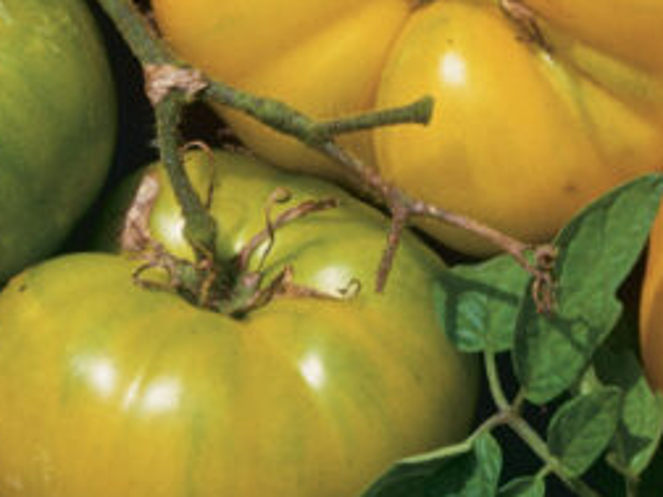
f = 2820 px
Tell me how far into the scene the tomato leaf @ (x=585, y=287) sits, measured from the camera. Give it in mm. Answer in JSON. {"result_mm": 436}
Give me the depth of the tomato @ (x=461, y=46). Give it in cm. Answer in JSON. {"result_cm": 46.6}
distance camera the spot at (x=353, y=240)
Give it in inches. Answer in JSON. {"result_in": 18.7}
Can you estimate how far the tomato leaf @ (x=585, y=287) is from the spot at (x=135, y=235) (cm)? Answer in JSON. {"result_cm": 9.0}
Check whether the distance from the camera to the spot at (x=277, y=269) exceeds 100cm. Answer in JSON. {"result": false}
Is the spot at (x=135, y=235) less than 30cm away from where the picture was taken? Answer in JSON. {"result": false}
